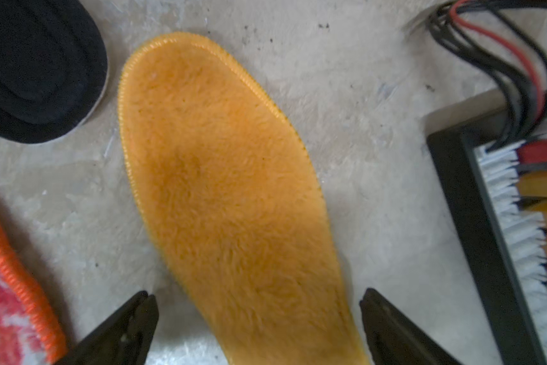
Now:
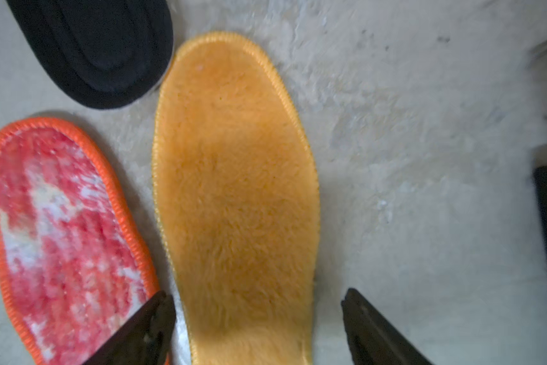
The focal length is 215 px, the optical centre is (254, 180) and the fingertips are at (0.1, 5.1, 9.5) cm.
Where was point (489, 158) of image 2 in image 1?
[385, 133]
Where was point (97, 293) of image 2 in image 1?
out of view
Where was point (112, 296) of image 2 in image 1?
[1, 352]
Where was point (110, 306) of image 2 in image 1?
[0, 364]
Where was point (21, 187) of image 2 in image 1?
out of view
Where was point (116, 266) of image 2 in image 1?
[1, 315]
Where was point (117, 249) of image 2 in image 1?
out of view
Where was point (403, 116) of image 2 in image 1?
[297, 104]
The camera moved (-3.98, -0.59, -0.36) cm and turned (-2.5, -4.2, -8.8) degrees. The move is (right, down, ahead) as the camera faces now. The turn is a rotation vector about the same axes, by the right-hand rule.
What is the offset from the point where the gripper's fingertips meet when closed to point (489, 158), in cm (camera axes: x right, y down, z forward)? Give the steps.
In image 1: (385, 133)
Lens distortion: small
Corrected for the turn = (385, 133) rotated by (2.5, 4.2, 8.8) degrees = (416, 144)
Disparity in x = 416 - 489 = -73 px
Pixels from centre = 416 - 254 = 162 px
Depth = (focal length × move right - pixels from centre × move ahead) / disparity = (215 × (-3.98) - 162 × (-0.36)) / (-73) = (-855.7 - (-58.32)) / (-73) = -797.38 / (-73) = 10.9 cm
Right of the camera = (x - centre x) × depth / focal length = (489 - 254) × 10.9 / 215 = 11.9 cm
Down from the camera = (y - centre y) × depth / focal length = (158 - 180) × 10.9 / 215 = -1.1 cm
From the fingertips = (right, down, depth) - fingertips = (11.9, -1.1, 10.9) - (0.1, 5.1, 9.5) = (11.8, -6.2, 1.4) cm
Between the fingers? no
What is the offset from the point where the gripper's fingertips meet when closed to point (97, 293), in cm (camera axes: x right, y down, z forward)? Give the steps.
In image 1: out of view, so can't triangulate
Depth ≈ 10.5 cm
Right of the camera ≈ -7.7 cm
Down from the camera ≈ 5.2 cm
From the fingertips = (right, down, depth) - fingertips = (-7.7, 5.2, 10.5) - (0.1, 5.1, 9.5) = (-7.8, 0.1, 1.0) cm
Between the fingers? no
